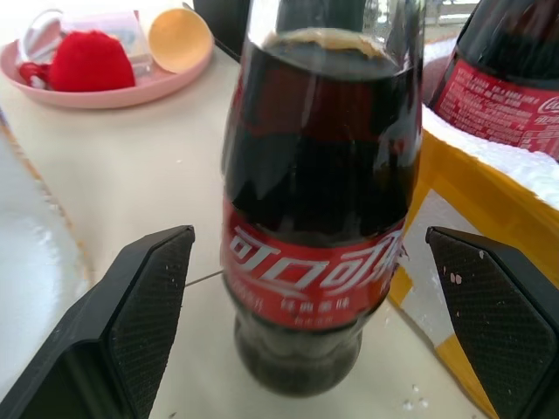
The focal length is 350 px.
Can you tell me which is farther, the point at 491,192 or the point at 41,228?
the point at 41,228

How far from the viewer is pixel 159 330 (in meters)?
0.076

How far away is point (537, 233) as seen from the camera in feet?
0.303

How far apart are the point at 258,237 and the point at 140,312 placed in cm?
3.1

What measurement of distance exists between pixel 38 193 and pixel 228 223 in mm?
107

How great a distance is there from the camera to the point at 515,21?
0.107m

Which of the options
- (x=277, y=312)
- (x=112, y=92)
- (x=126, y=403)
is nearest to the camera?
(x=126, y=403)

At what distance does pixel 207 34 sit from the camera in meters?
0.343

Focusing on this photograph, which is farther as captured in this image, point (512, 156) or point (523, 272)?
point (512, 156)

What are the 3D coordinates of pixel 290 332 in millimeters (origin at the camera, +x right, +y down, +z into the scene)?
(3, 36, 101)

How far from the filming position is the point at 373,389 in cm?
15.5

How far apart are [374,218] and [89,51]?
0.312 m

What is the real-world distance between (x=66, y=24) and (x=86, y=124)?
5.27 inches

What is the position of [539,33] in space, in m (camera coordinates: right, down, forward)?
(0.080, -0.054, 0.104)

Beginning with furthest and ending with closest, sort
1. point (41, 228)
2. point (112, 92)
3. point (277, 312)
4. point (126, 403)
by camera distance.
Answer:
point (112, 92), point (41, 228), point (277, 312), point (126, 403)

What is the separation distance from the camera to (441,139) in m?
0.111

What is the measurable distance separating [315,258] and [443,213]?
60 millimetres

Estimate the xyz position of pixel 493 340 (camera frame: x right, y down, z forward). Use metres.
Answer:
(0.045, 0.028, 0.072)

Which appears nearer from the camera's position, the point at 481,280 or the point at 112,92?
the point at 481,280

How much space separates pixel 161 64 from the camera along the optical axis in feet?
1.095

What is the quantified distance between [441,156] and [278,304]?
0.071 meters

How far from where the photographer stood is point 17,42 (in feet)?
1.113

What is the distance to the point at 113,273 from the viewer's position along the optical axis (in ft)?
0.231
